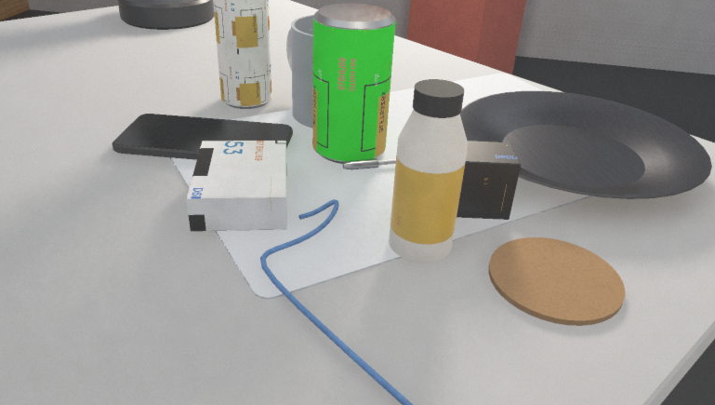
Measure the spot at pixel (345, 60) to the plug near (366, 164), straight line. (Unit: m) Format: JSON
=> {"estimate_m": 0.090}
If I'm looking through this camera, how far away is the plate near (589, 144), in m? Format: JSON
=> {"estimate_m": 0.554}
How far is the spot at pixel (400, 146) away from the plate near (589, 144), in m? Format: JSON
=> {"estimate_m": 0.270}
